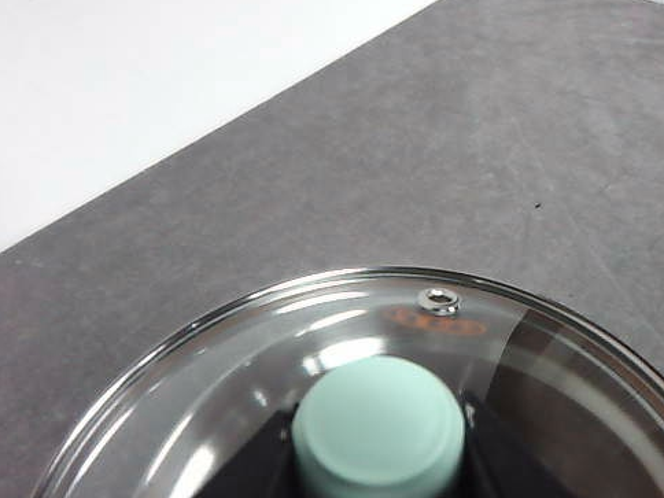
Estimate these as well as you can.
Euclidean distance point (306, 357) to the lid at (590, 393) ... 81 millimeters
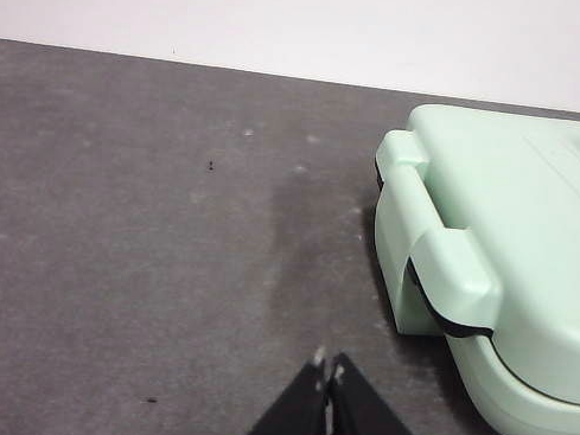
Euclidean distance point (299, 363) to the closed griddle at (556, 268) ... 134 millimeters
